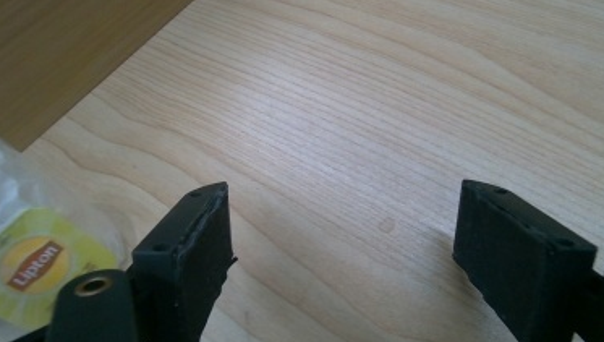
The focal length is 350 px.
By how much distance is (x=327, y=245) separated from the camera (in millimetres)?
114

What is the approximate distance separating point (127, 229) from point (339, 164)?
0.263ft

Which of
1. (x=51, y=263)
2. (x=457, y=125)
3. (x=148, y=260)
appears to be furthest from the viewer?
(x=457, y=125)

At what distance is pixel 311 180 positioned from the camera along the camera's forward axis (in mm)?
126

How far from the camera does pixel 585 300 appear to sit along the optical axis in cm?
6.0

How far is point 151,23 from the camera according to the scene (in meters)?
0.17

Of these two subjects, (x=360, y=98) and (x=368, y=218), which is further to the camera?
(x=360, y=98)

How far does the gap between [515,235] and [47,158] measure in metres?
0.17

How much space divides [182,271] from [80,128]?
12.4 centimetres

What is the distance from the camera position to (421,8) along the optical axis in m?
0.16

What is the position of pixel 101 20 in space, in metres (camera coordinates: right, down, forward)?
(-0.087, -0.066, 0.157)

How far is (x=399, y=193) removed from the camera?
118mm

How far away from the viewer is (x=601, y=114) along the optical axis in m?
0.12

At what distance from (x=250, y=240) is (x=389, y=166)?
55mm

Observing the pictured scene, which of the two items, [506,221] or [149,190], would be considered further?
[149,190]

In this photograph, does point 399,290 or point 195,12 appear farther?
point 195,12

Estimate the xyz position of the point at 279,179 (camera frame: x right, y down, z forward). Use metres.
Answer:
(-0.008, 0.003, 0.128)

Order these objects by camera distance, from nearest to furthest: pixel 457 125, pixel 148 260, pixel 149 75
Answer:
1. pixel 148 260
2. pixel 457 125
3. pixel 149 75

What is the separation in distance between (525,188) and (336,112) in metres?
0.07

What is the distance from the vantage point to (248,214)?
124mm

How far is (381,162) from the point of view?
0.410 feet

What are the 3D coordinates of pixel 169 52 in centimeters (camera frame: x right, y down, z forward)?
(-6.3, -5.6, 17.1)

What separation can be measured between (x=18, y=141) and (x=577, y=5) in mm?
243
